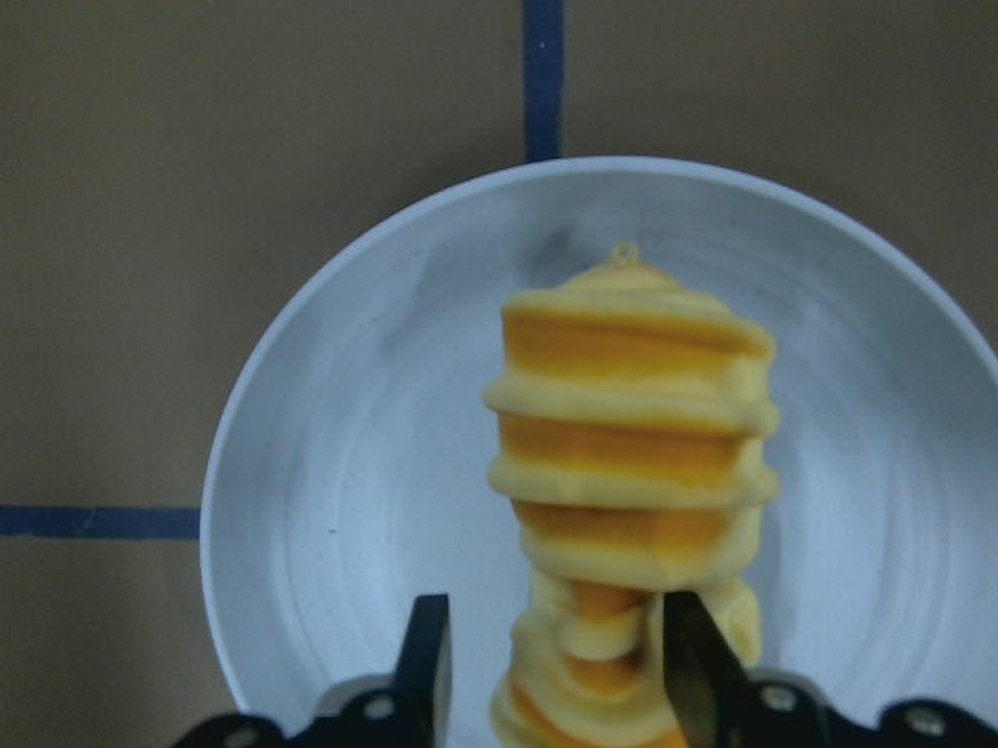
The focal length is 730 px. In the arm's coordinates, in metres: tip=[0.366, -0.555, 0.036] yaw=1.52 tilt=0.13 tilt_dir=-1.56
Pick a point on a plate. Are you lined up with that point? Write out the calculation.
Plate: pixel (351, 505)
Spot straight below the gripper: (555, 634)
Gap right in the image: about -0.058 m
Gap up in the image: about 0.017 m
Image right, in the arm's axes = (cos(yaw), sin(yaw)) = (cos(1.52), sin(1.52)) = (0.051, 0.999)
Image up, in the arm's axes = (-sin(yaw), cos(yaw)) = (-0.999, 0.051)
Move = gap right * image right + gap up * image up = -0.058 * (0.051, 0.999) + 0.017 * (-0.999, 0.051) = (-0.020, -0.057) m
Goal = tip + move = (0.366, -0.555) + (-0.020, -0.057) = (0.346, -0.612) m
Distance to move = sqrt((-0.020)^2 + (-0.057)^2) = 0.060 m
Lined up (within 0.02 m)? 0.060 >= 0.02, so no
